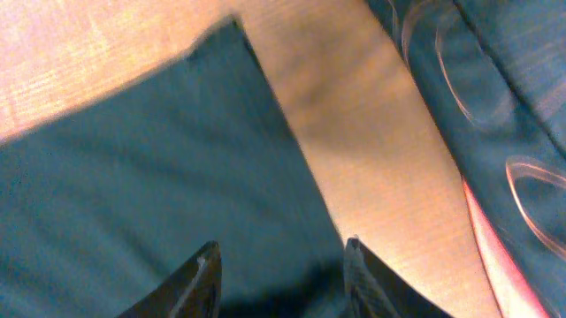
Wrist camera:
Okay, the spot at pixel column 166, row 158 versus the spot at pixel column 490, row 72: which one's closer to the camera?
A. the spot at pixel column 490, row 72
B. the spot at pixel column 166, row 158
Answer: A
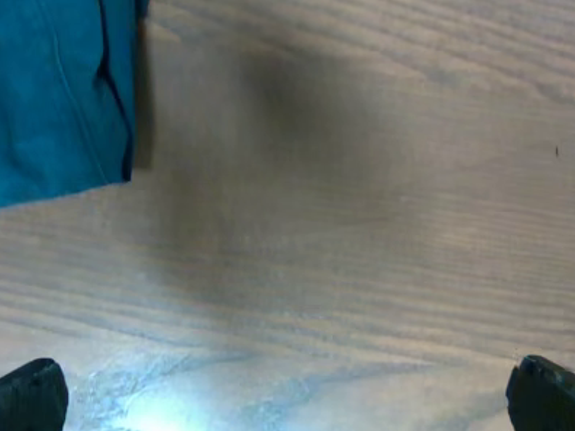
Okay, the spot at pixel column 42, row 66 versus the spot at pixel column 169, row 126: which one's closer to the camera?
A. the spot at pixel column 42, row 66
B. the spot at pixel column 169, row 126
Answer: A
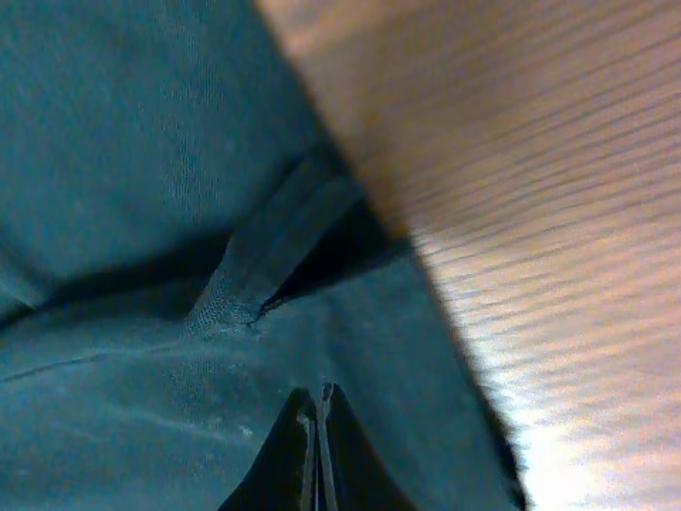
Okay, the spot at pixel column 632, row 199 versus the spot at pixel column 39, row 206: which one's closer to the camera?
A. the spot at pixel column 632, row 199
B. the spot at pixel column 39, row 206
Answer: A
